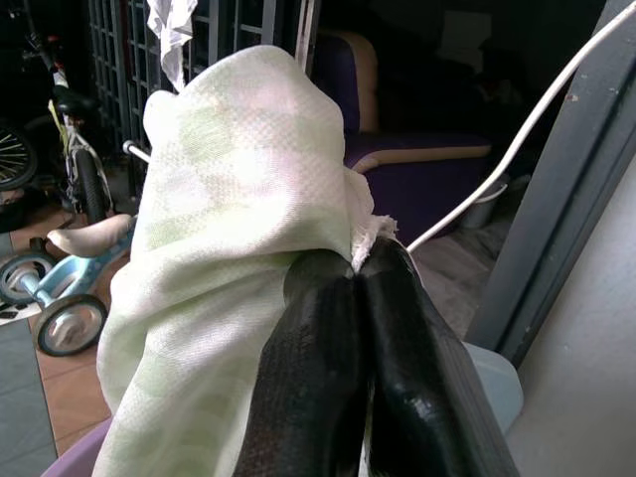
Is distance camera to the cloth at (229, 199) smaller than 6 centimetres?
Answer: no
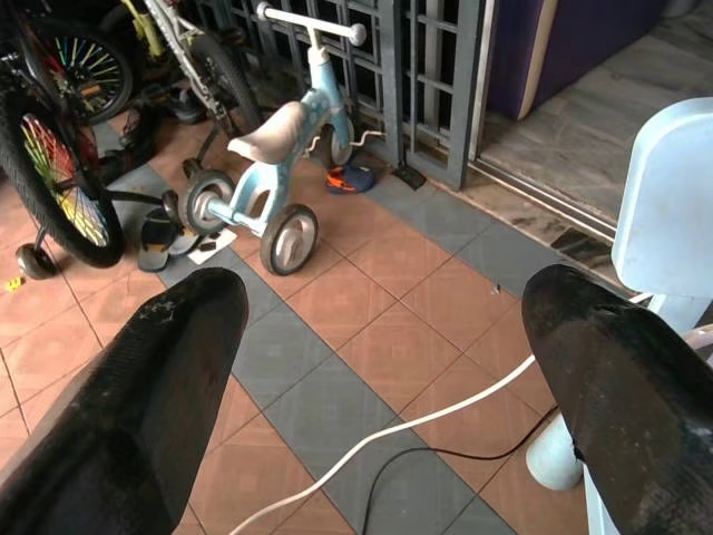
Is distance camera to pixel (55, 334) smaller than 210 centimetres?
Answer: yes
